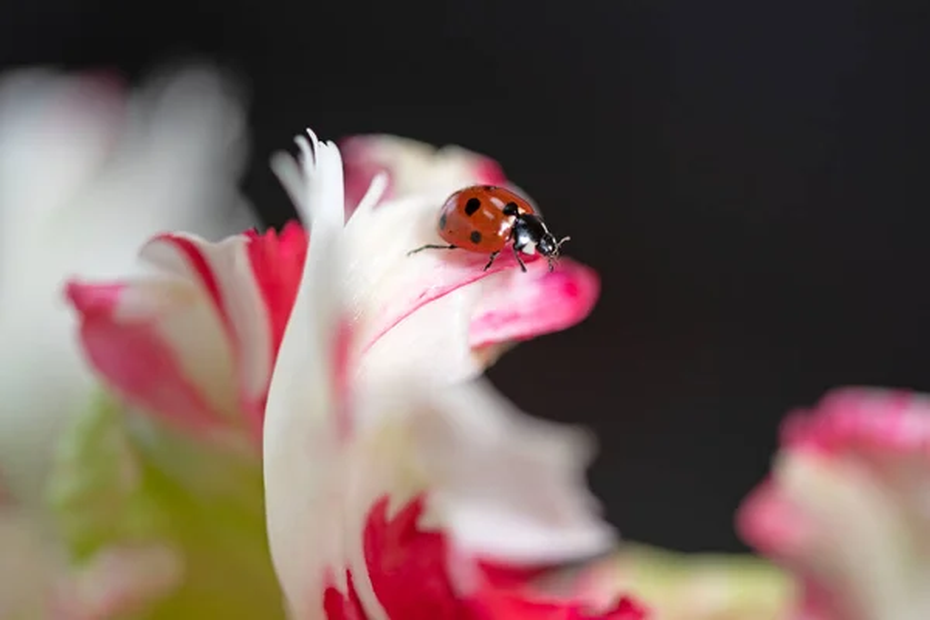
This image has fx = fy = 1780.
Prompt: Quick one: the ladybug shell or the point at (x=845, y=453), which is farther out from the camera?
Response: The point at (x=845, y=453)

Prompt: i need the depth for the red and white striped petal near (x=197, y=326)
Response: Approx. 102 mm

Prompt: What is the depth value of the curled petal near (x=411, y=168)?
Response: Approx. 113 mm

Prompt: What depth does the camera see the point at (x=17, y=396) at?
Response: Approx. 110 mm

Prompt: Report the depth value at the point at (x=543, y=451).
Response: Approx. 128 mm

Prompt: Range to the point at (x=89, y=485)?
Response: Approx. 106 mm

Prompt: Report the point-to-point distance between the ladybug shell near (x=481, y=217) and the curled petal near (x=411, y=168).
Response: Approx. 14 mm

